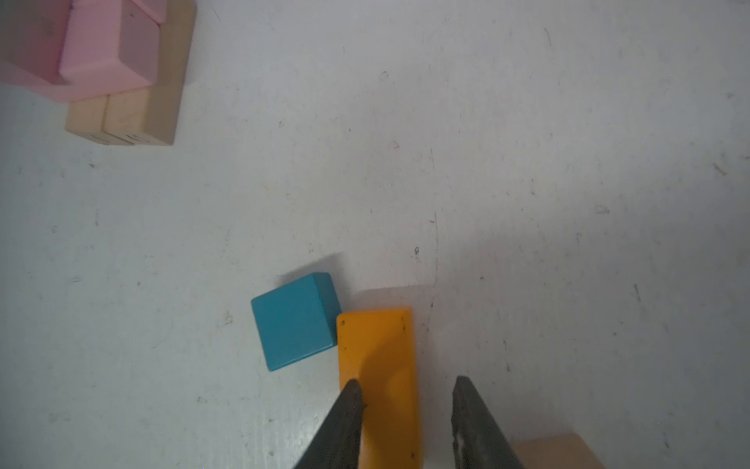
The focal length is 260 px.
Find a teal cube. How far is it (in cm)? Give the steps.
Position in the image: (296, 321)
Endpoints: (284, 285), (312, 355)
Span in the image = √((312 - 284)² + (355 - 285)²) = 75 px
Actual span ≈ 2.8 cm
Depth = focal length × actual span / span in the image = 260 × 2.8 / 75 = 9.7 cm
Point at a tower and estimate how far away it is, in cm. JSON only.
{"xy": [113, 68], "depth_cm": 11.3}
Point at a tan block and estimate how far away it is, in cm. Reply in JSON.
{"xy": [556, 450], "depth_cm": 9.2}
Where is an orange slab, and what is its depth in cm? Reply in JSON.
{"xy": [377, 345], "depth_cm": 9.3}
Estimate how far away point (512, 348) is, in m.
0.10
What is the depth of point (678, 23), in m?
0.10
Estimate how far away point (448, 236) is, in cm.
11.0
